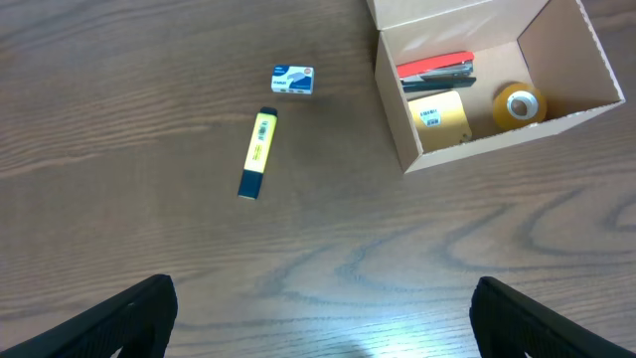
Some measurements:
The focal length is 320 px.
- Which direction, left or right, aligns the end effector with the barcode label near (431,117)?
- Right.
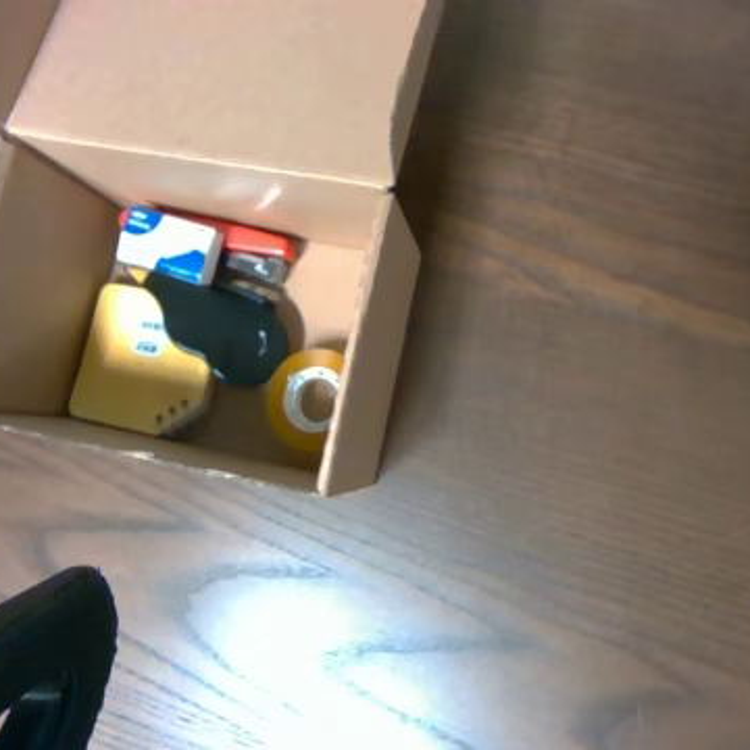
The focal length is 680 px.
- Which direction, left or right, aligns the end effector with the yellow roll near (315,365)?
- Left.
